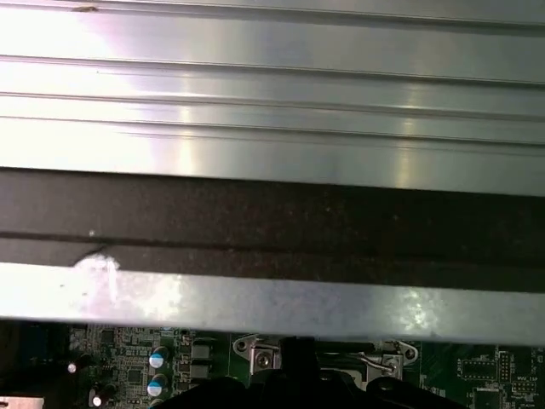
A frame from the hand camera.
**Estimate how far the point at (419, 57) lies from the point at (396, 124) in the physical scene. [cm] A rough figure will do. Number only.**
5

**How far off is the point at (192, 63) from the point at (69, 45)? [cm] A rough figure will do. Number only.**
8

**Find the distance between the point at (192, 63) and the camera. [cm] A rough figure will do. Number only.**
22

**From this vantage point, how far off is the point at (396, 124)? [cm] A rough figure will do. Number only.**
21

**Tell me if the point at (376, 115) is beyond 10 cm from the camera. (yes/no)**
Yes.

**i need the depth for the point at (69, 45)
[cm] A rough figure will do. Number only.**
21

